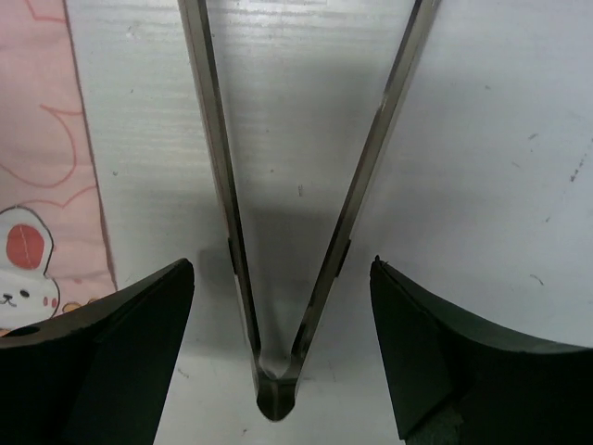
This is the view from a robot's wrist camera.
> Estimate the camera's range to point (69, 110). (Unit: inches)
5.1in.
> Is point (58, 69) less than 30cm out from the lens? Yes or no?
Yes.
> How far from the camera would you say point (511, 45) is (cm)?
12.0cm.
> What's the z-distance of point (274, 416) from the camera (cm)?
16.5cm.
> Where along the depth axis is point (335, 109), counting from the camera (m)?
0.129m.
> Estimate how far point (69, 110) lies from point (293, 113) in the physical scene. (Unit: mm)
81mm.
